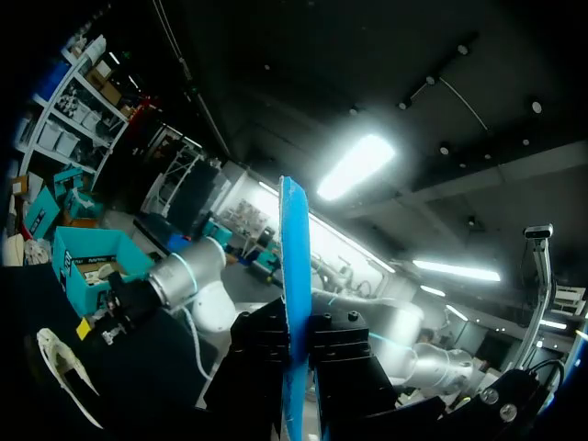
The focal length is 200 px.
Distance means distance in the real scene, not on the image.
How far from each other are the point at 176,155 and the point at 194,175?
10.984 feet

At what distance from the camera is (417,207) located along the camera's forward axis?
10.418ft

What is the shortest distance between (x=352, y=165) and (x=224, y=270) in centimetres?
202.2

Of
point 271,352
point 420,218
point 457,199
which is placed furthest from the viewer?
point 420,218

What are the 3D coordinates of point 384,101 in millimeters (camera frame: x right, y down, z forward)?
(1035, -1523, 1840)

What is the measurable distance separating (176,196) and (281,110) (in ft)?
7.995

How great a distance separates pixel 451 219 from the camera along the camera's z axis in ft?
9.165

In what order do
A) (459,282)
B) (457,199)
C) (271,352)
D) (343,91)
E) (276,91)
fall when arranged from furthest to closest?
(459,282)
(276,91)
(457,199)
(343,91)
(271,352)

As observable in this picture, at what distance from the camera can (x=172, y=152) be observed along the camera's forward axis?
4.025 m

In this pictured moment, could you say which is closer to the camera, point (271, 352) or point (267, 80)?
point (271, 352)

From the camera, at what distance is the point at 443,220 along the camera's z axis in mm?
3003

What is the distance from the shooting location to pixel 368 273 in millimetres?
5835

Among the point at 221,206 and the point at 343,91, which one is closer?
the point at 343,91

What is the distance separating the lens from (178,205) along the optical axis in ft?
5.527

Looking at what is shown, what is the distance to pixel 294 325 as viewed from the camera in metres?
0.080

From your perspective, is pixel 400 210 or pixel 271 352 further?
pixel 400 210

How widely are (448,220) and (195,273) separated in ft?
12.916

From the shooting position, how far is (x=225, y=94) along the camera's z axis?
10.509 ft

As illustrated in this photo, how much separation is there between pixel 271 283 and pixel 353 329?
242.2 cm

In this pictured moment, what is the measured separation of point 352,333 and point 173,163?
17.481 ft

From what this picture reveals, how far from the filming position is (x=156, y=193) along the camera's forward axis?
3607 millimetres

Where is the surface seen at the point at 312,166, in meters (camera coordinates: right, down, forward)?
(0.306, -1.368, 4.294)

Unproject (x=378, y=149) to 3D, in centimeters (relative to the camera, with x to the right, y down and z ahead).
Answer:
(87.0, -85.6, 190.7)
